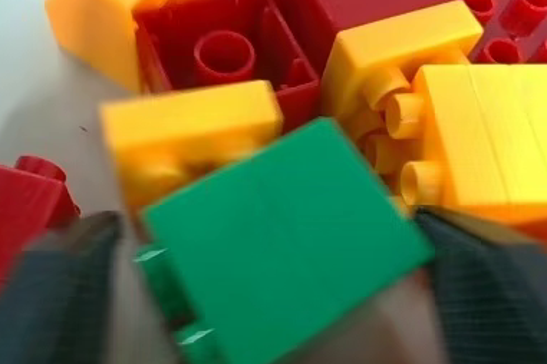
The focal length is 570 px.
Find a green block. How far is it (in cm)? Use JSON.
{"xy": [280, 247], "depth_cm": 8.8}
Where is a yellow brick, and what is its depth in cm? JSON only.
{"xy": [185, 132], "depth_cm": 9.8}
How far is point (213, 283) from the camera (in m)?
0.084
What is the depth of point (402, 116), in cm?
10.7
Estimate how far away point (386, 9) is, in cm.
11.7
